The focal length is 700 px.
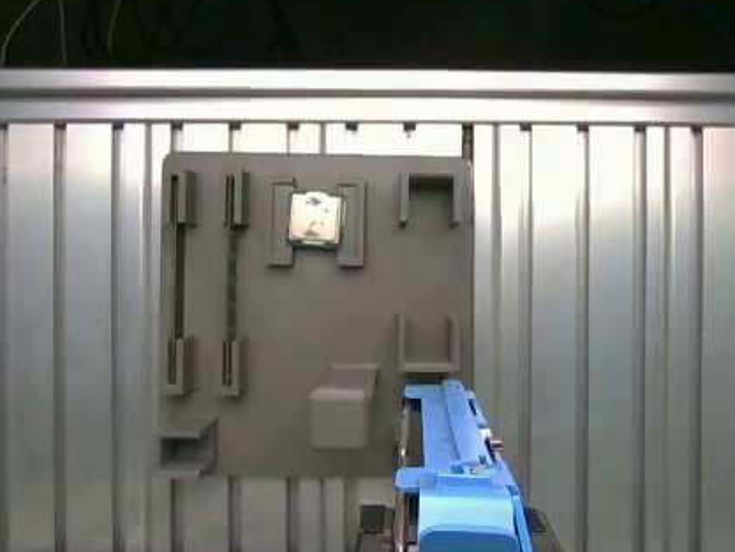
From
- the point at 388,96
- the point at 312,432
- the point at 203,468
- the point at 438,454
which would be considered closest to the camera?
the point at 438,454

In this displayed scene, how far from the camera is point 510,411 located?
1.557ft

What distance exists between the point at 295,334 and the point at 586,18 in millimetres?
1073

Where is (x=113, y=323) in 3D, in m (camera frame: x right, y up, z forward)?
(-0.173, -0.032, 0.489)

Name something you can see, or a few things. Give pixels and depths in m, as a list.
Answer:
- disk (446,443): 0.168 m
- grey fixture plate (314,311): 0.470 m
- ribbed metal table (704,328): 0.467 m

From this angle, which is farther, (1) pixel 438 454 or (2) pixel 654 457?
(2) pixel 654 457

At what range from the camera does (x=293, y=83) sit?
0.477 m

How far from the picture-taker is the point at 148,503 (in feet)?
1.608

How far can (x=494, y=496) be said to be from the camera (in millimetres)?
126

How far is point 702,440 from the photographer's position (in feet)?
1.536

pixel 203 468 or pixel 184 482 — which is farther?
pixel 184 482

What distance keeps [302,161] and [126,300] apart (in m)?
0.154

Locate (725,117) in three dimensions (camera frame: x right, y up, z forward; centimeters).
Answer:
(24.8, 11.0, 46.2)

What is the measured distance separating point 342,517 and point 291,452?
0.058 m

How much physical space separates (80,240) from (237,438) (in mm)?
172

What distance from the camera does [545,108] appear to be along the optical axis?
18.52 inches

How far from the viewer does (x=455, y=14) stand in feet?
4.245

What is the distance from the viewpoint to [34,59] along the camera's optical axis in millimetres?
1342
